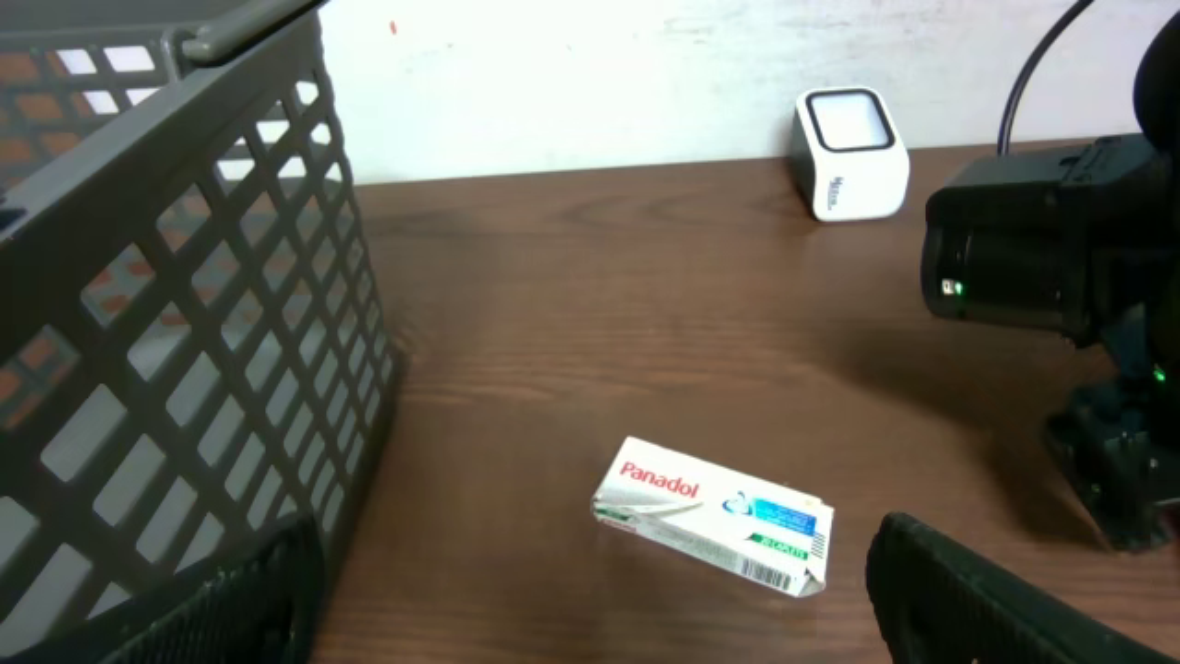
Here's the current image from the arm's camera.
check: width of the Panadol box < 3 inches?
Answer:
yes
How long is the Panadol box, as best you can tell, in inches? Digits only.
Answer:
5.0
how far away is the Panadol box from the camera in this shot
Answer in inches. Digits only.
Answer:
12.9
